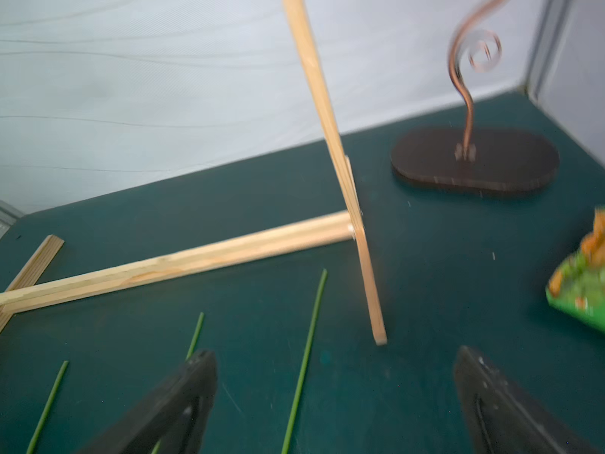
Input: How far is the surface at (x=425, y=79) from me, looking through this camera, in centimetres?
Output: 43.7 cm
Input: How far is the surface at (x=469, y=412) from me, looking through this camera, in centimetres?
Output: 7.5 cm
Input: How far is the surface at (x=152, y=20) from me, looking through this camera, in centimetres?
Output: 42.8 cm
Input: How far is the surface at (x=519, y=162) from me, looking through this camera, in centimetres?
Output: 32.0 cm
